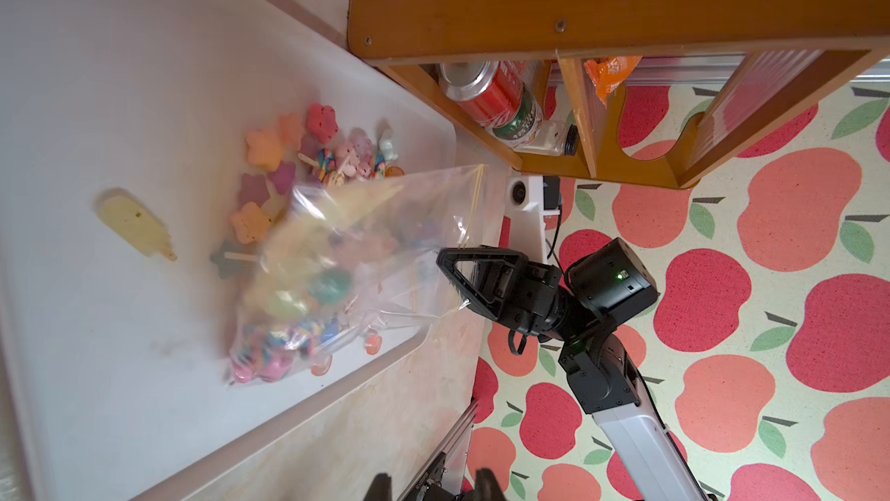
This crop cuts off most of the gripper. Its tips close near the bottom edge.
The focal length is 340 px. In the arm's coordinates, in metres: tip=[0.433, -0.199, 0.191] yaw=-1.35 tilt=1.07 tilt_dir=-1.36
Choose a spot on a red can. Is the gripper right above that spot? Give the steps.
Red can: at (484, 84)
Going straight down, the gripper lands at: (126, 324)
Offset right in the picture ≈ 0.283 m
Offset up in the picture ≈ 0.107 m
Picture right, in the arm's axes = (cos(yaw), sin(yaw)) = (cos(-1.35), sin(-1.35)) = (0.219, -0.976)
Picture up, in the arm's axes = (-sin(yaw), cos(yaw)) = (0.976, 0.219)
Move = offset right × picture right + offset up × picture up = 0.283 × (0.219, -0.976) + 0.107 × (0.976, 0.219) = (0.166, -0.253) m
Goal = tip + move = (0.433, -0.199) + (0.166, -0.253) = (0.599, -0.452) m
Length of the move = √(0.166² + (-0.253)²) = 0.303 m
Lined up (within 0.02 m)? 0.303 ≥ 0.02, so no
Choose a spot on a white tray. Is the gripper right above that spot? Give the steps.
White tray: at (106, 95)
Going straight down, the gripper lands at: (126, 324)
Offset right in the picture ≈ 0.025 m (as if seen from straight overhead; perspective puts the point's pixel left of the landing spot)
Offset up in the picture ≈ 0.095 m
Picture right, in the arm's axes = (cos(yaw), sin(yaw)) = (cos(-1.35), sin(-1.35)) = (0.219, -0.976)
Picture up, in the arm's axes = (-sin(yaw), cos(yaw)) = (0.976, 0.219)
Move = offset right × picture right + offset up × picture up = 0.025 × (0.219, -0.976) + 0.095 × (0.976, 0.219) = (0.098, -0.004) m
Goal = tip + move = (0.433, -0.199) + (0.098, -0.004) = (0.531, -0.203) m
Length of the move = √(0.098² + (-0.004)²) = 0.098 m
Lined up (within 0.02 m)? 0.098 ≥ 0.02, so no
